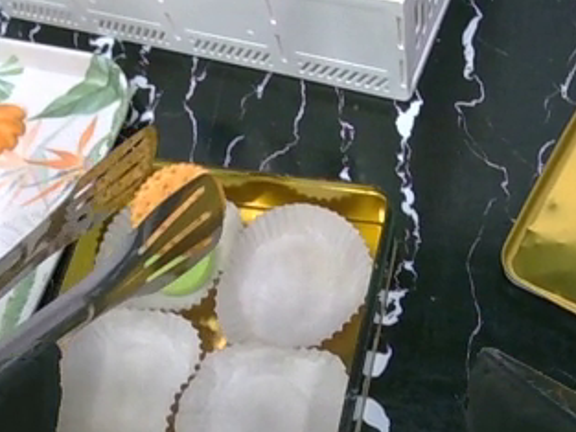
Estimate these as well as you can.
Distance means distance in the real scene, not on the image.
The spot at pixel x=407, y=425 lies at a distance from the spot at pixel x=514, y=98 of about 21.0 centimeters.
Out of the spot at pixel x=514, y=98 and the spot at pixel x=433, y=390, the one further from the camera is the spot at pixel x=514, y=98.
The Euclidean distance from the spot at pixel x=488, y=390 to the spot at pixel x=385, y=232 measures 23.5 centimeters.
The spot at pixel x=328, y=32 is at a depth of 42.9 centimeters.
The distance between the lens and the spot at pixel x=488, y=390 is 13.4 centimeters.
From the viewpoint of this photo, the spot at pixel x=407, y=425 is 37.2 centimeters away.
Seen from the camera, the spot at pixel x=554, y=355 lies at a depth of 37.5 centimeters.
